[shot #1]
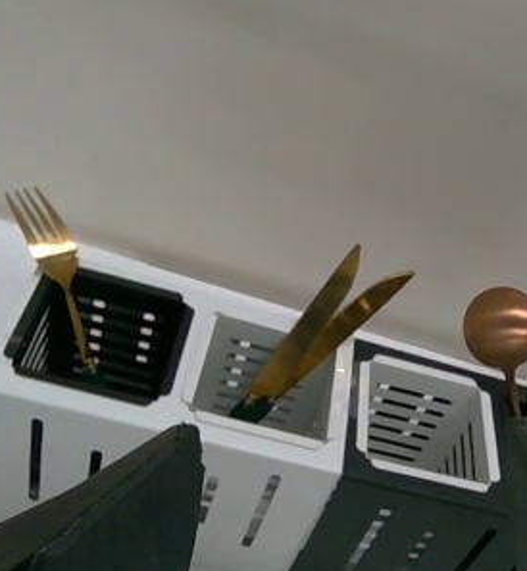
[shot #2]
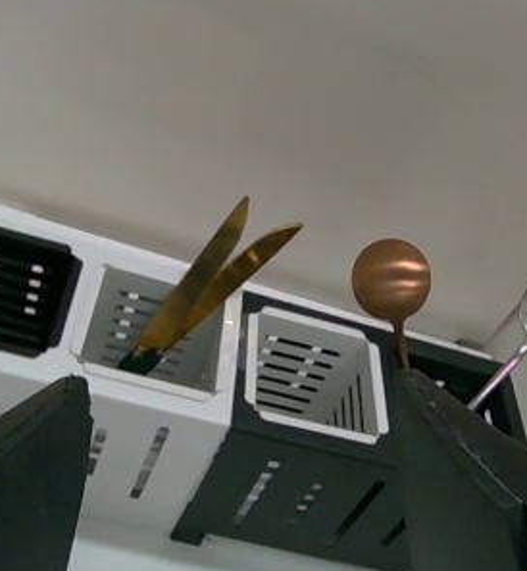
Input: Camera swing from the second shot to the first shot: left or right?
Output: Left.
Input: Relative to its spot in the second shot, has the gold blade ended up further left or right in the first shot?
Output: Right.
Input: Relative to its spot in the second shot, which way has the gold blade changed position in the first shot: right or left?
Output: Right.
